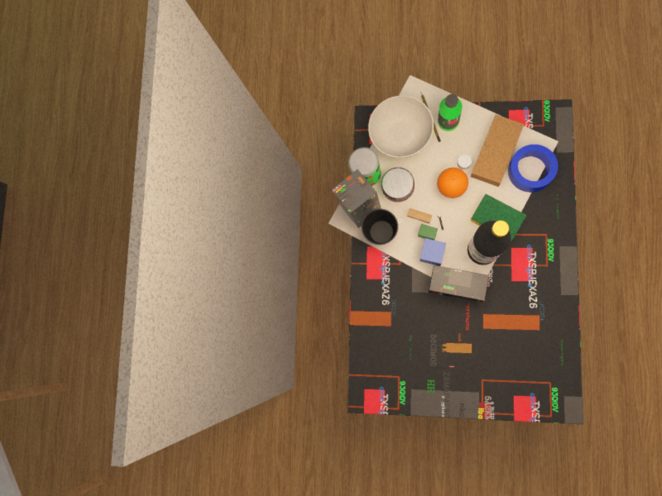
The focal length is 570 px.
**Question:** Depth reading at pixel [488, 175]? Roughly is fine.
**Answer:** 1.4 m

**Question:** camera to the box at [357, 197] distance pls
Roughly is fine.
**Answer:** 1.3 m

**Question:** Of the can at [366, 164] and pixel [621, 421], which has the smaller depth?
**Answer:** The can at [366, 164]

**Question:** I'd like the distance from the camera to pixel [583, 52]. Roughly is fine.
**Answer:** 2.1 m

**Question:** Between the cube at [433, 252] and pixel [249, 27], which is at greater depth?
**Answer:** Pixel [249, 27]

